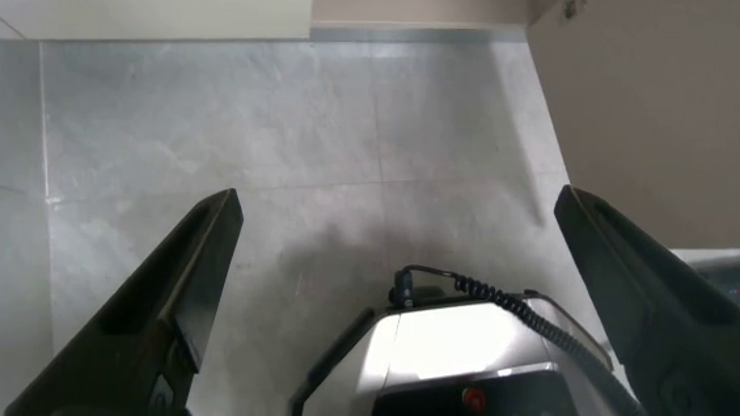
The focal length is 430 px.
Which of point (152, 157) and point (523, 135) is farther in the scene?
point (523, 135)

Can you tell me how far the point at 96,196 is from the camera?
0.684 meters

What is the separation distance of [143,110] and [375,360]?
0.545 m

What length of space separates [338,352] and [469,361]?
0.169m

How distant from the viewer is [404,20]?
635 mm

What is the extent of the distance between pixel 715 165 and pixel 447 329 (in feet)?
1.185

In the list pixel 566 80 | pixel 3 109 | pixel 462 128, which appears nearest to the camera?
pixel 3 109

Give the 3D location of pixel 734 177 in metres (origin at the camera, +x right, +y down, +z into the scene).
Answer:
(0.400, -0.034, 0.457)

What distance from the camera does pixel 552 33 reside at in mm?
689

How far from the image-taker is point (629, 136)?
0.575 meters

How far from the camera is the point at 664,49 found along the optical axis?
0.514 meters

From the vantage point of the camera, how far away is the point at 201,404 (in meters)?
0.716

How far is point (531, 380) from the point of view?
0.553 meters

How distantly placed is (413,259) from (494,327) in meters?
0.269

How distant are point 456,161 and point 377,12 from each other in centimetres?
31.1

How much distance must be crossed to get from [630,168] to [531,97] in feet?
1.032

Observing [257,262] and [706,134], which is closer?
[706,134]

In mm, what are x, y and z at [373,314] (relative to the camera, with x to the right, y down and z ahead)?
(5, 133, 526)

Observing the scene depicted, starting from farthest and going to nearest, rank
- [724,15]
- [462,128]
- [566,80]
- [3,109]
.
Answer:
1. [462,128]
2. [566,80]
3. [3,109]
4. [724,15]

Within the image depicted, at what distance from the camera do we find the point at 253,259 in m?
0.740

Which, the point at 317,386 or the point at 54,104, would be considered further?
the point at 54,104

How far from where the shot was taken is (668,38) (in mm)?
508

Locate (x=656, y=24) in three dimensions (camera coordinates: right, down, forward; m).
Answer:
(0.353, -0.226, 0.519)
